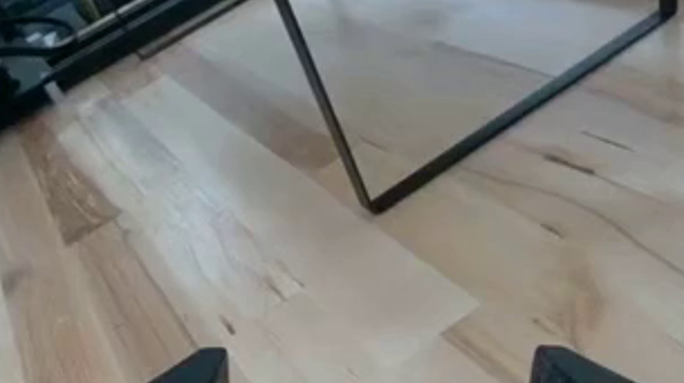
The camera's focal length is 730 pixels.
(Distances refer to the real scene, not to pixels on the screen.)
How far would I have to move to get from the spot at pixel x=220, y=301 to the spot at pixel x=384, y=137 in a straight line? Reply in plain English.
Roughly 0.132 m in a straight line.
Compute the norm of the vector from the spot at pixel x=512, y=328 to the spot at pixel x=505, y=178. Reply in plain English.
About 0.093 m, straight-line.
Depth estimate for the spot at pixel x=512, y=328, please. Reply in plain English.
That's 0.260 m.
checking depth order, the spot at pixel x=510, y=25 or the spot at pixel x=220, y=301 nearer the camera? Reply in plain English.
The spot at pixel x=220, y=301, it seems.
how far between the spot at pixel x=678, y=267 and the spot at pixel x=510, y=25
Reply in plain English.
Approximately 0.238 m.
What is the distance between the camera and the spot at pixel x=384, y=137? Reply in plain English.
Its depth is about 0.403 m.
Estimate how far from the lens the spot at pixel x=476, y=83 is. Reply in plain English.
Depth: 0.415 m.
